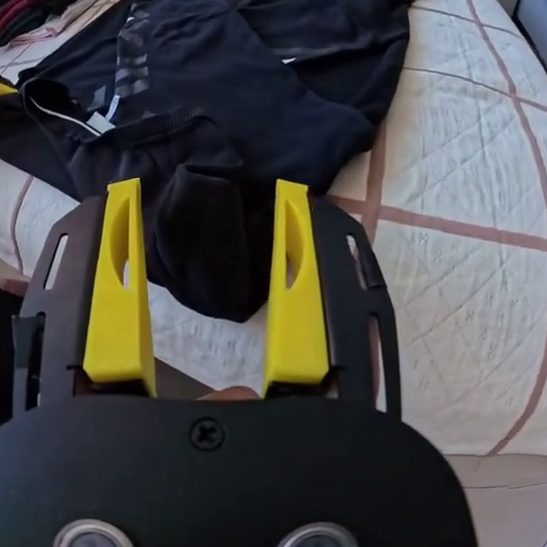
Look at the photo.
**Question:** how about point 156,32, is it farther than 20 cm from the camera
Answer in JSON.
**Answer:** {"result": true}

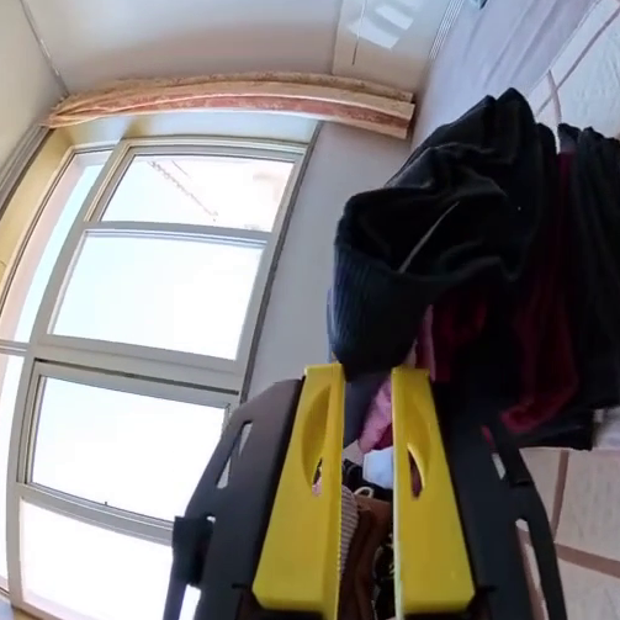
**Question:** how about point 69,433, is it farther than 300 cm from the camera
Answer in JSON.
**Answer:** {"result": false}

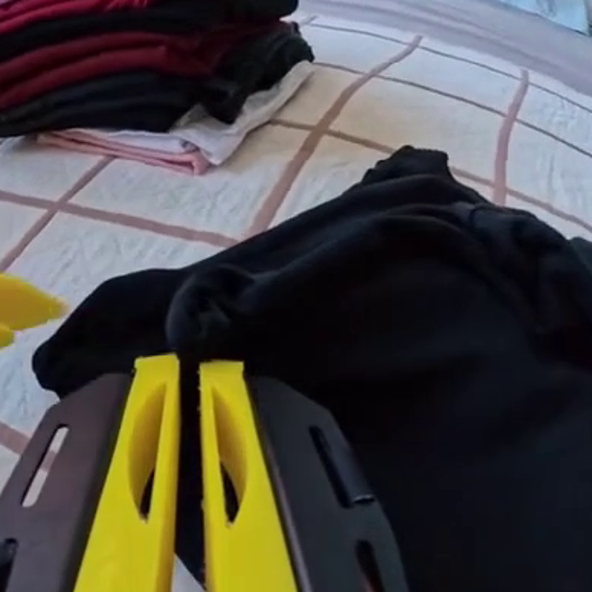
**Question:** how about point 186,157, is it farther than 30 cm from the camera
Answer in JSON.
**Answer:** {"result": true}

